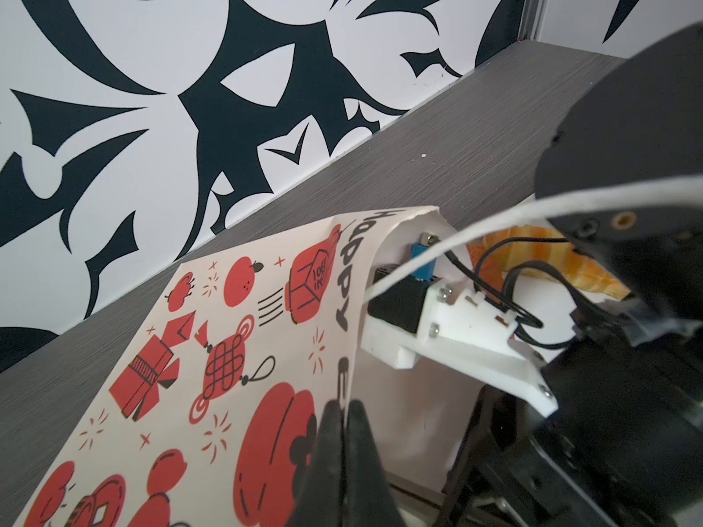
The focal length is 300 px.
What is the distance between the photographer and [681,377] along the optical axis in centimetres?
10.2

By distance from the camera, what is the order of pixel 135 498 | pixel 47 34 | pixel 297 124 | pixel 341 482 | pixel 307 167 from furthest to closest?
pixel 307 167, pixel 297 124, pixel 47 34, pixel 135 498, pixel 341 482

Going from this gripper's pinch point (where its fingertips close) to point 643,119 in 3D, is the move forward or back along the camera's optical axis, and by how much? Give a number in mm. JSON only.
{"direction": "back", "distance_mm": 19}

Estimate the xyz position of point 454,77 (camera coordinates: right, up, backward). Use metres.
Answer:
(0.213, 0.363, -0.608)

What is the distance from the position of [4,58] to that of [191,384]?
357 millimetres

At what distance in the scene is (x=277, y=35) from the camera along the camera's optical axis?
38.4cm

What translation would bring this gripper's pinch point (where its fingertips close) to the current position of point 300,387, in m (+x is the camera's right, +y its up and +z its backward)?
(-0.016, 0.001, -0.023)

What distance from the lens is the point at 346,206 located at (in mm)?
439

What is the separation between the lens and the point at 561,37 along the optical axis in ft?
2.034

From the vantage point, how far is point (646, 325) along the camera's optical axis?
110 mm

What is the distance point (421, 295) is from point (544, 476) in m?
0.078

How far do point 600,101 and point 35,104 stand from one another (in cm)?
46.5

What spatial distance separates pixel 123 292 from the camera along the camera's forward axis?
44.7cm

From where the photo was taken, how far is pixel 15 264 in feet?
1.155

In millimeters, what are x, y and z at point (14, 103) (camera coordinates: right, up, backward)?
(-344, 152, -279)

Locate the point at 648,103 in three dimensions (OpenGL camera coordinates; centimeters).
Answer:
(7.7, 3.9, -7.7)

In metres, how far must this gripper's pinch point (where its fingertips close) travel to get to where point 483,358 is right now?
0.078

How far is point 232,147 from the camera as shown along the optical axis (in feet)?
1.404

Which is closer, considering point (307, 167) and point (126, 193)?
point (126, 193)

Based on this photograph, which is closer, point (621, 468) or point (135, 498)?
point (621, 468)

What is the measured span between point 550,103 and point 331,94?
36.0 cm

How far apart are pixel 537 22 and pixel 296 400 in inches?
33.26

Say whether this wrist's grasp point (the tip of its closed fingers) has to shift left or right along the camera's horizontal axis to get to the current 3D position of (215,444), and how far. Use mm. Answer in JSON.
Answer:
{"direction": "left", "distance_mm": 57}

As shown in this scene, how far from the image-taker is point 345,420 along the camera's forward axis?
86mm

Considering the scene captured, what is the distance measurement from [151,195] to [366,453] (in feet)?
1.490

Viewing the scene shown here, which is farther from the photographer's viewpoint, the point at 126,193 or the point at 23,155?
the point at 126,193

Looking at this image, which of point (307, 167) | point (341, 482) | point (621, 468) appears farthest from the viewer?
point (307, 167)
